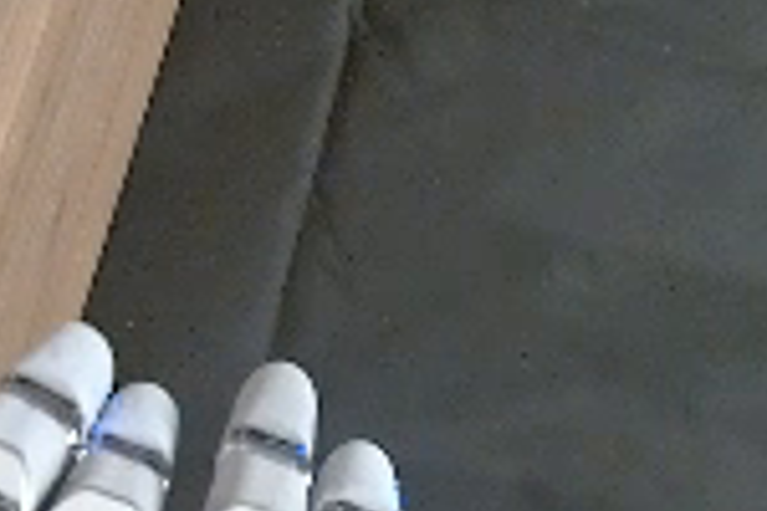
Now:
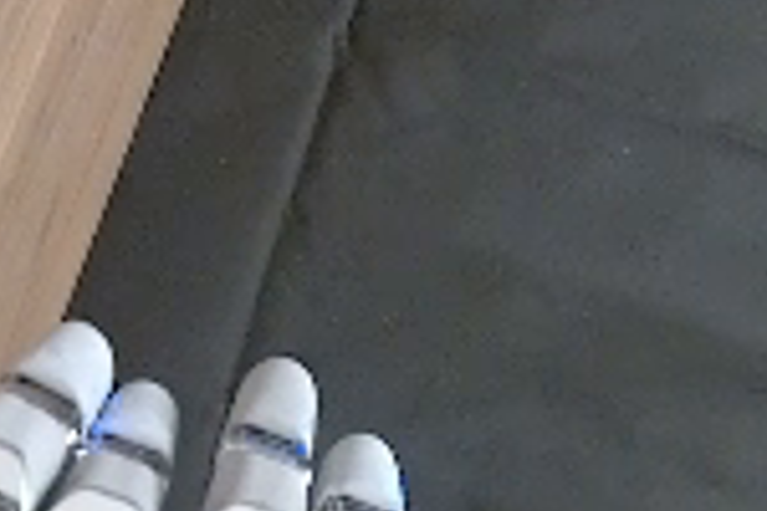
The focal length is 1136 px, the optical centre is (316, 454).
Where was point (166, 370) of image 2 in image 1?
[182, 364]
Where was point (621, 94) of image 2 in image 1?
[658, 43]
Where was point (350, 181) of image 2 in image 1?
[375, 158]
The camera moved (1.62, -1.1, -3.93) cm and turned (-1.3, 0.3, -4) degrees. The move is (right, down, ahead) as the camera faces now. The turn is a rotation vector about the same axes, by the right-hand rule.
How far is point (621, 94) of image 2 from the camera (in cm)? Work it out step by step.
In image 1: (658, 43)
Lens distortion: small, but non-square pixels can throw off triangulation
Depth by eye: about 54.8 cm
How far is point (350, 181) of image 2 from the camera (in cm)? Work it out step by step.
In image 1: (375, 158)
Lens distortion: small, but non-square pixels can throw off triangulation
Depth by eye: about 54.6 cm
